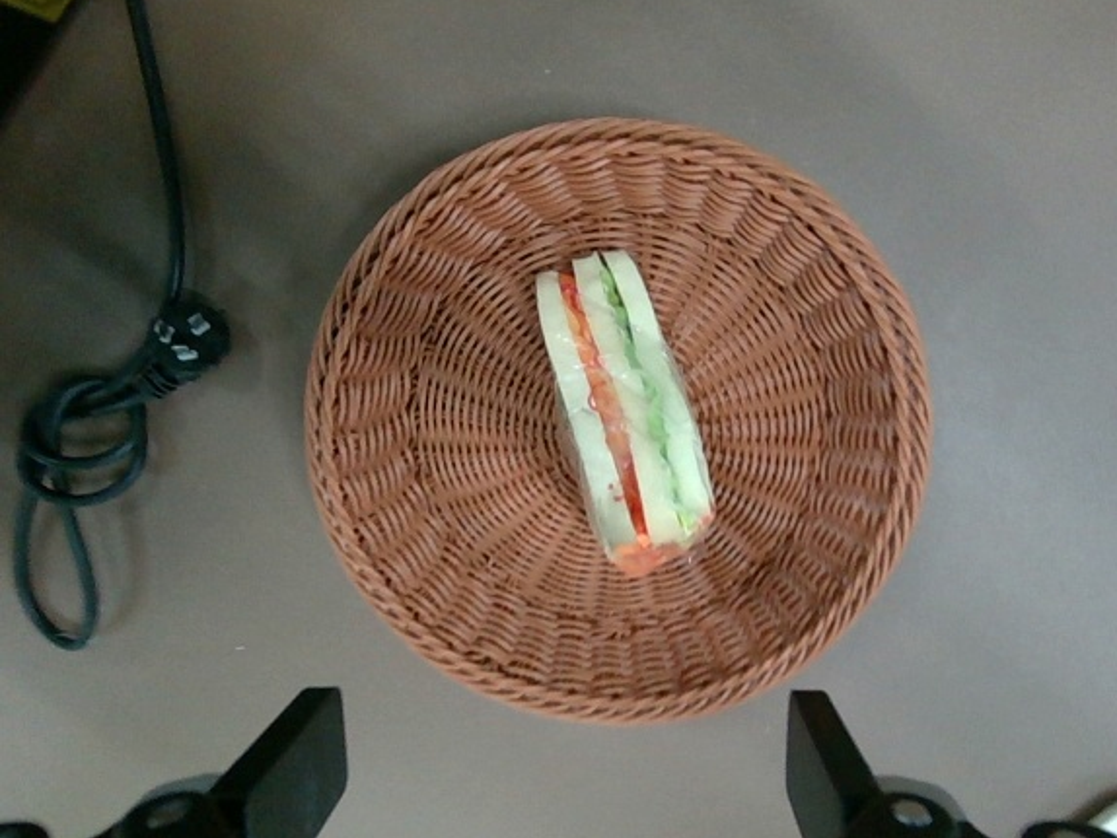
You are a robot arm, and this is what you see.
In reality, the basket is 29.1 cm wide.
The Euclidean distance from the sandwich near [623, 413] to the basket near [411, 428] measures 14.5 cm.
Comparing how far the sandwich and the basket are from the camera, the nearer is the sandwich.
